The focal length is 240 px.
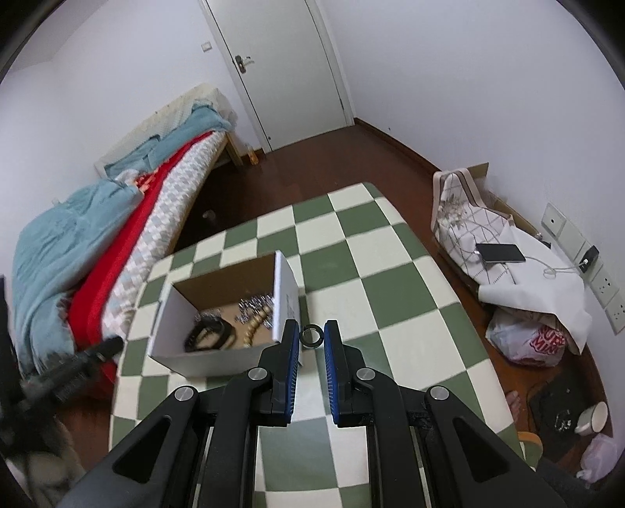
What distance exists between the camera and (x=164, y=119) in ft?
5.286

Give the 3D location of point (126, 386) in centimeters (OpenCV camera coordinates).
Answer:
(-32.4, 21.2, 29.1)

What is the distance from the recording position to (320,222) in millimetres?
419

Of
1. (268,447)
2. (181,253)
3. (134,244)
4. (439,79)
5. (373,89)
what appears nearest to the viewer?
(268,447)

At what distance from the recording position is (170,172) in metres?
1.063

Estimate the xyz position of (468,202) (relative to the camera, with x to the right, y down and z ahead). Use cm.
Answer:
(52.6, -21.1, 66.0)

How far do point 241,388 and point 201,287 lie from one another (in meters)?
0.291

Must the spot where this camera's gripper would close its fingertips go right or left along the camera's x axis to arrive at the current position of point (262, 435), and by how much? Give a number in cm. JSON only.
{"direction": "left", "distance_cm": 5.3}

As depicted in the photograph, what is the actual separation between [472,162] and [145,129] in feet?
8.346

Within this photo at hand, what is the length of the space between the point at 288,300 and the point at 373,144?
177.8 cm

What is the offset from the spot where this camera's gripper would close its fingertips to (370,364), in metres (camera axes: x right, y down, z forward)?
(0.062, 0.067, 0.106)

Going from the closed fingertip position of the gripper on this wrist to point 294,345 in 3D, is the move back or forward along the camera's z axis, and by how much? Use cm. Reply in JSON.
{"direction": "back", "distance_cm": 3.1}

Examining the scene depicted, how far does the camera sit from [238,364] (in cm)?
23.9

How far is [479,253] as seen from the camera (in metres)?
0.528

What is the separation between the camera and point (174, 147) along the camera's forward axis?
150.5cm

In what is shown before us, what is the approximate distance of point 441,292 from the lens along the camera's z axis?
26.1cm

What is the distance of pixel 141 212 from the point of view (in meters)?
0.728

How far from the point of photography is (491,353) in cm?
52.4

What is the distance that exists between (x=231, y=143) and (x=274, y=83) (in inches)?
27.53

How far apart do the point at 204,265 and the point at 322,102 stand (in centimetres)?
212.4

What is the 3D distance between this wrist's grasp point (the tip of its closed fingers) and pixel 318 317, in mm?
167

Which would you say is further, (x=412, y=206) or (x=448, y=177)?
(x=412, y=206)

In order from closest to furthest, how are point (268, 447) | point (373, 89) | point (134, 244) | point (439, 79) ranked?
1. point (268, 447)
2. point (134, 244)
3. point (439, 79)
4. point (373, 89)

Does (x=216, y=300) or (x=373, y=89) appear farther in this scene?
(x=373, y=89)

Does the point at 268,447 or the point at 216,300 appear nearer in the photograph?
the point at 268,447

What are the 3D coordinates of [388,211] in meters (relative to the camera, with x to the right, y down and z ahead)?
(0.132, -0.092, 0.386)

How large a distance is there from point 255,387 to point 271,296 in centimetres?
26.9
